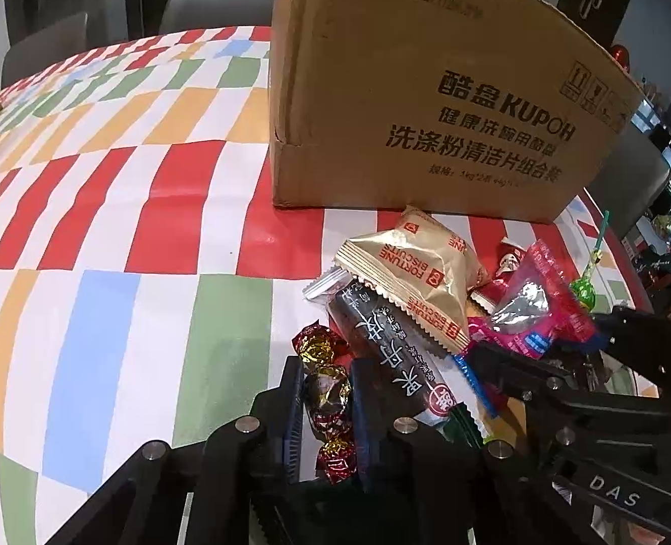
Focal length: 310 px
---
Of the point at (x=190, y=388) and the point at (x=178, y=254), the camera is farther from the point at (x=178, y=254).
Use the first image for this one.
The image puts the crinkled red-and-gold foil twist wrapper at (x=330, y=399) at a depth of 4 inches.
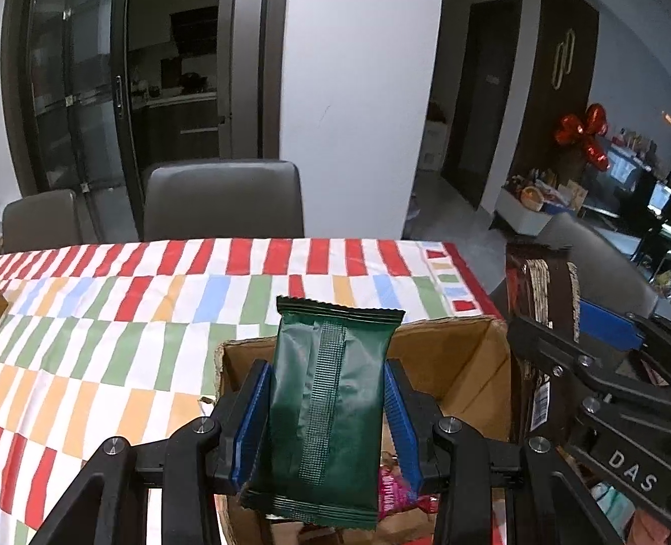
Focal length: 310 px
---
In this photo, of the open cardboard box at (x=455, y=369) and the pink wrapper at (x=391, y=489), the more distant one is the open cardboard box.
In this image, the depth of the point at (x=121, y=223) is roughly 57 inches.
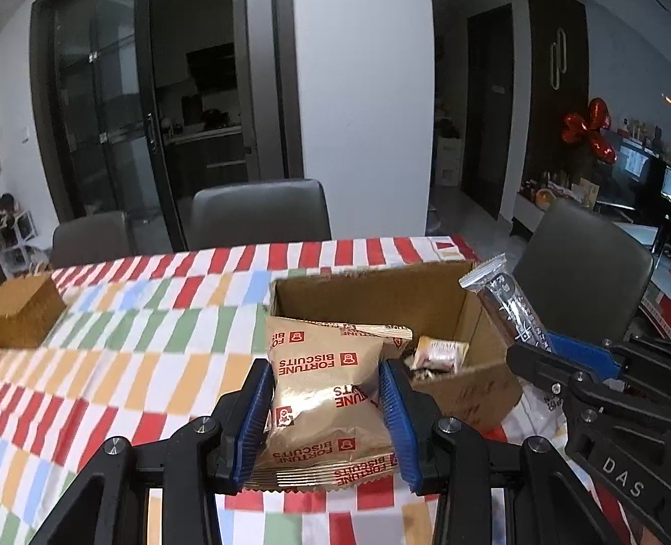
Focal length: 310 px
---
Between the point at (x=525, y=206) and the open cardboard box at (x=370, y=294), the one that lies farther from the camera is the point at (x=525, y=206).
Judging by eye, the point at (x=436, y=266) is 13 inches from the camera.
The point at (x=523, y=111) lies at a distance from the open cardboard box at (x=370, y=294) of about 101 inches.
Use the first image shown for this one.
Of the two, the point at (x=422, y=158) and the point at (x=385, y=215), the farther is the point at (x=385, y=215).
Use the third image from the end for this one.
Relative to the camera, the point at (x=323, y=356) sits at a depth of 5 inches.
